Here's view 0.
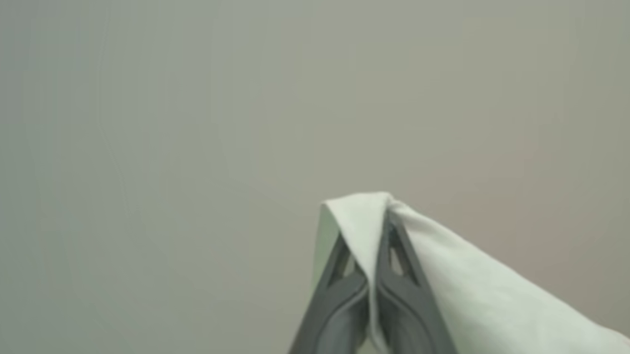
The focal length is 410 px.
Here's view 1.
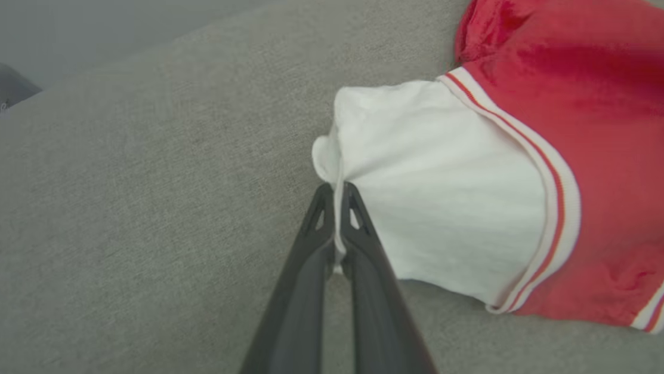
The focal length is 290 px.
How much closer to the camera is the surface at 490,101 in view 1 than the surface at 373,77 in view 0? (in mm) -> 176mm
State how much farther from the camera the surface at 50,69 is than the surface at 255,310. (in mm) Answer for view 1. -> 265mm
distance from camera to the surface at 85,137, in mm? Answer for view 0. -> 318mm
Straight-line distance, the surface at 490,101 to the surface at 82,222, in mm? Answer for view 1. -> 244mm
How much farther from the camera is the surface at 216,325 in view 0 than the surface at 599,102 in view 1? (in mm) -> 181mm
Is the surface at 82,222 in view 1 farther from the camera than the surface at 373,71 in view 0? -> nope
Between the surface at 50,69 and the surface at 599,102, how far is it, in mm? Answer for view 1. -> 661mm
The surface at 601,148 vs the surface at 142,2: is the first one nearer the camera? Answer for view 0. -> nope
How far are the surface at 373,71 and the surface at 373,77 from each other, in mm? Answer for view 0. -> 5mm
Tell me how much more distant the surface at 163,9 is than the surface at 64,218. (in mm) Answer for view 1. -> 235mm
